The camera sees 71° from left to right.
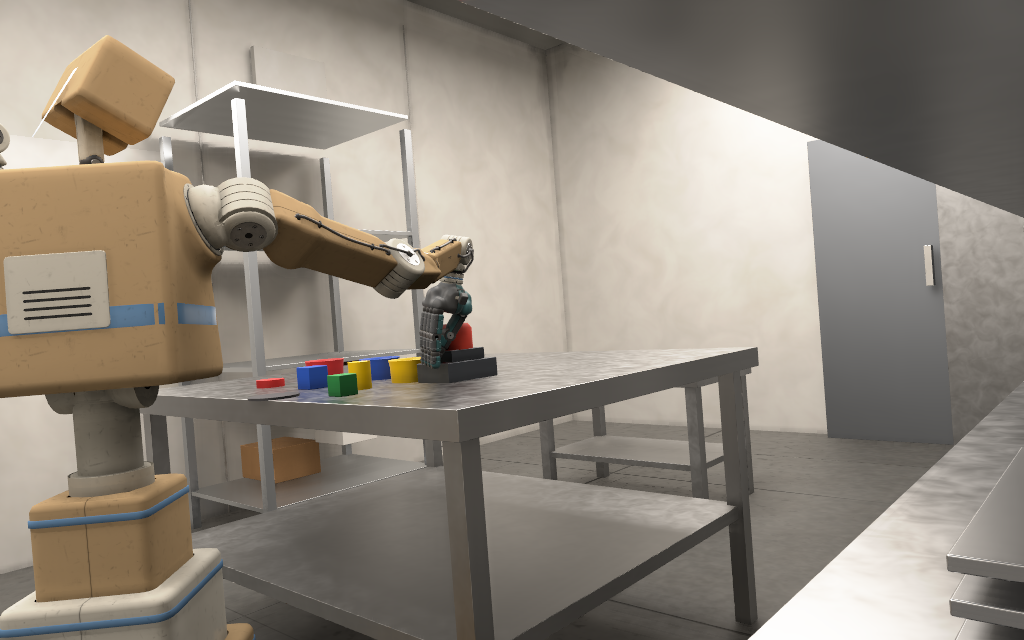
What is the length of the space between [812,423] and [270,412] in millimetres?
4435

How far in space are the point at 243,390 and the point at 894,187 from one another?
4238 mm

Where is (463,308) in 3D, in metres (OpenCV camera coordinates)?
(-0.122, -0.029, 1.801)

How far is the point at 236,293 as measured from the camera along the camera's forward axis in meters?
4.225

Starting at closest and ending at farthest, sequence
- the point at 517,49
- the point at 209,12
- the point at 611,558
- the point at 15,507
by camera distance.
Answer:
the point at 611,558 < the point at 15,507 < the point at 209,12 < the point at 517,49

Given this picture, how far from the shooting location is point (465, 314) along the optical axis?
1812mm

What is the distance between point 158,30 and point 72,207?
3.458m

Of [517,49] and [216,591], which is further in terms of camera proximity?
[517,49]

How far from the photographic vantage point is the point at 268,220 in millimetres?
1223

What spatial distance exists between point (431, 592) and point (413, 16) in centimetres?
471.5

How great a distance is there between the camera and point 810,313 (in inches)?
201.64

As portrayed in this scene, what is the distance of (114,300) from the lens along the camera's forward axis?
1089 mm

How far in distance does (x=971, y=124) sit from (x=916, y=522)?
0.488 metres

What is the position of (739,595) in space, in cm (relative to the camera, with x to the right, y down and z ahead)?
(71.4, 86.5, 225.1)

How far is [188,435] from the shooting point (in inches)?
150.85

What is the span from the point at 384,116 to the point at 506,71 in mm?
2486

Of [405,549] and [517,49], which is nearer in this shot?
[405,549]

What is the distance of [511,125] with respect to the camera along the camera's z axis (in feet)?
20.191

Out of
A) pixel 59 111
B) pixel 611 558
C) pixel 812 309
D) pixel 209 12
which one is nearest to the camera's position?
pixel 59 111

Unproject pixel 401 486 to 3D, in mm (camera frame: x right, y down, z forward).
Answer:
(-439, 661, 2849)

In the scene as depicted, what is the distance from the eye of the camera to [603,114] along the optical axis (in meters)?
6.181

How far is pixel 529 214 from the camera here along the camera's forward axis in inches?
247.06

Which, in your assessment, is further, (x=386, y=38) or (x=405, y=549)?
(x=386, y=38)
